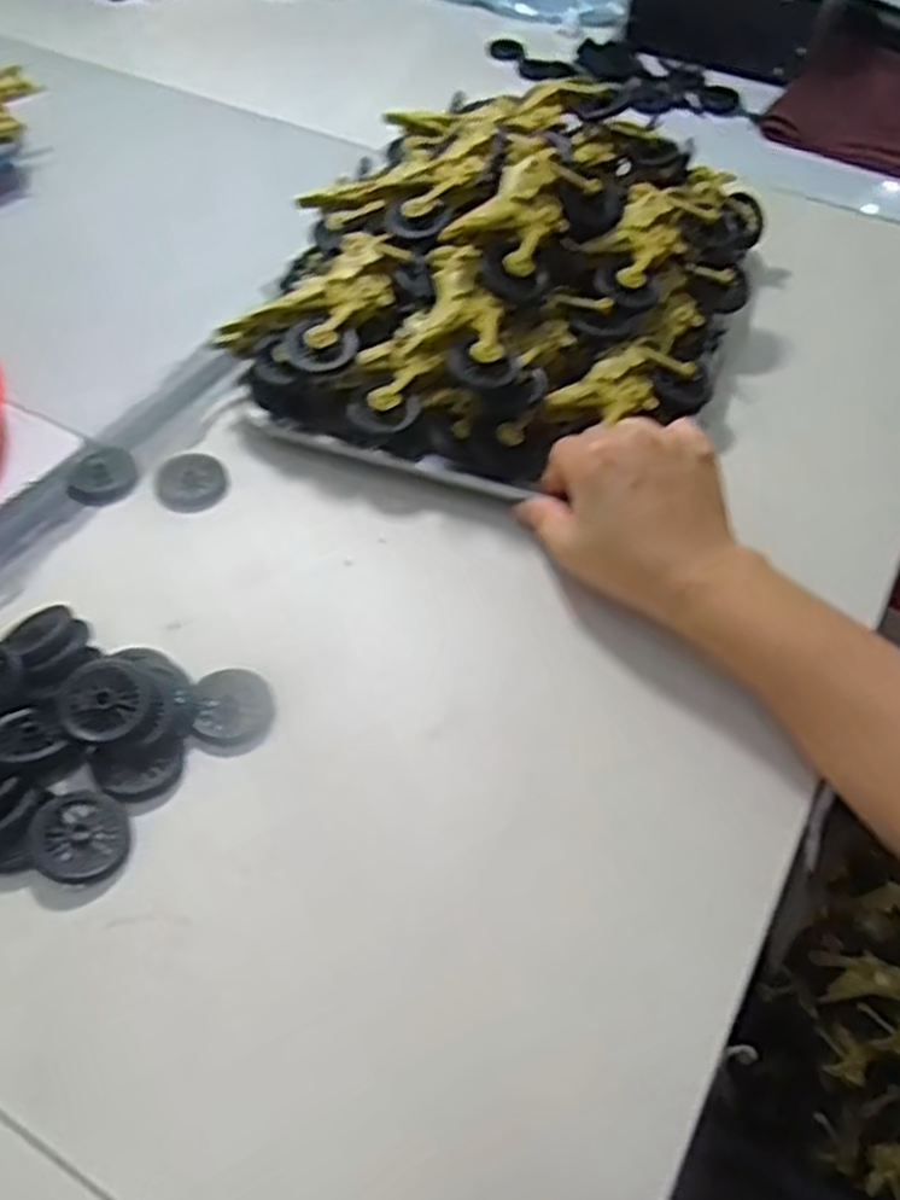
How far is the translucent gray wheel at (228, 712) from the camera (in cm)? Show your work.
Endpoints: (233, 668), (233, 755)
Actual size ≈ 3.8 cm
Size in the image = 755 - 668 = 87 px
Focal length ≈ 940 px
Distance = focal length · actual size / size in the image = 940 · 3.8 / 87 = 41.1 cm
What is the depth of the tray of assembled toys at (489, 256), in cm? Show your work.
Endpoints: (218, 330), (724, 330)
Actual size ≈ 30.6 cm
Size in the image = 724 - 218 = 506 px
Distance = focal length · actual size / size in the image = 940 · 30.6 / 506 = 56.8 cm
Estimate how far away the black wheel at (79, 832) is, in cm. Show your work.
Endpoints: (27, 837), (131, 837)
Actual size ≈ 4.2 cm
Size in the image = 131 - 27 = 104 px
Distance = focal length · actual size / size in the image = 940 · 4.2 / 104 = 38.0 cm
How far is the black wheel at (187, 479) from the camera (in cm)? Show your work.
Endpoints: (154, 483), (229, 483)
Actual size ≈ 4.1 cm
Size in the image = 229 - 154 = 75 px
Distance = focal length · actual size / size in the image = 940 · 4.1 / 75 = 51.4 cm
